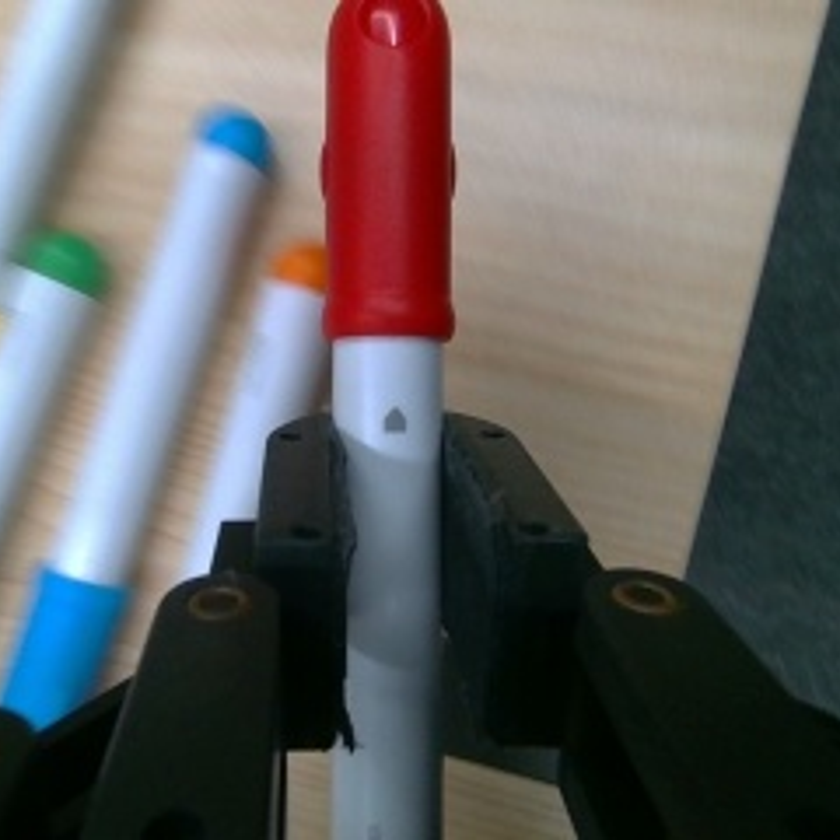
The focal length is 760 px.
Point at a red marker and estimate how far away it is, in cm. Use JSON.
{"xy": [386, 155], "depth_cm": 9.0}
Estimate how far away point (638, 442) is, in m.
0.140
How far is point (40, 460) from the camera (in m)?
0.152
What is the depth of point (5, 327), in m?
0.141
